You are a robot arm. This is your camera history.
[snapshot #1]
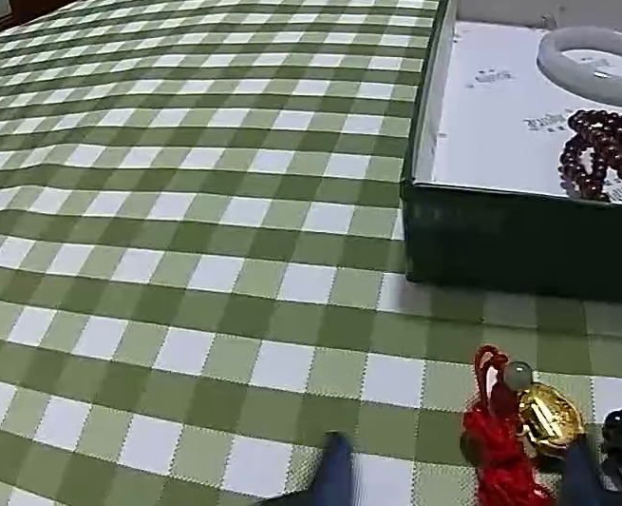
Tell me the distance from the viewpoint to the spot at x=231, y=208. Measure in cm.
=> 19.8 centimetres
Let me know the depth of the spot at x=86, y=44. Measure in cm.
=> 34.4 centimetres
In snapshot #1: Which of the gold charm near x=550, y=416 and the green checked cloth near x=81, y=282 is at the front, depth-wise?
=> the gold charm
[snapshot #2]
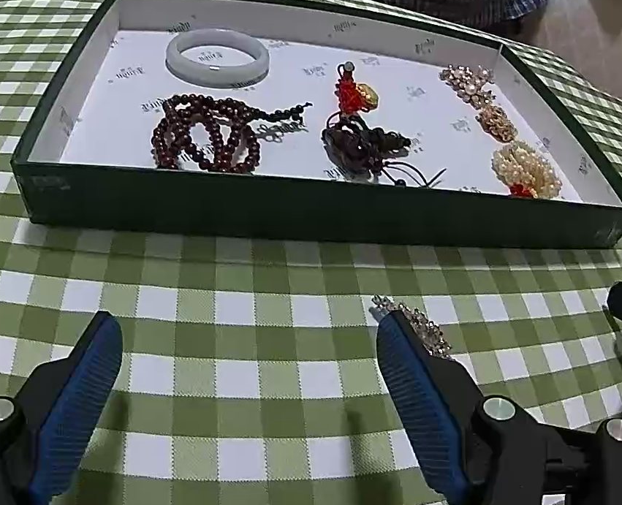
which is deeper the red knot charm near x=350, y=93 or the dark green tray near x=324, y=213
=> the red knot charm
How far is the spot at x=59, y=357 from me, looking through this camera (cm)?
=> 13.4 centimetres
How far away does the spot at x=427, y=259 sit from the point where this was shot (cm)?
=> 20.4 centimetres
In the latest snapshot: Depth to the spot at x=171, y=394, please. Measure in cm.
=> 13.8 centimetres
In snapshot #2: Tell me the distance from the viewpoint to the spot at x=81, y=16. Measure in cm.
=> 29.9 centimetres
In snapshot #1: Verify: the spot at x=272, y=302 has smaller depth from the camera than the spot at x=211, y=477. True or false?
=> false
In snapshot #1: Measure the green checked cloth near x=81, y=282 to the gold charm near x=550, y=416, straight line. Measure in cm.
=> 14.6 centimetres
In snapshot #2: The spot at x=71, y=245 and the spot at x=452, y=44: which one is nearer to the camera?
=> the spot at x=71, y=245
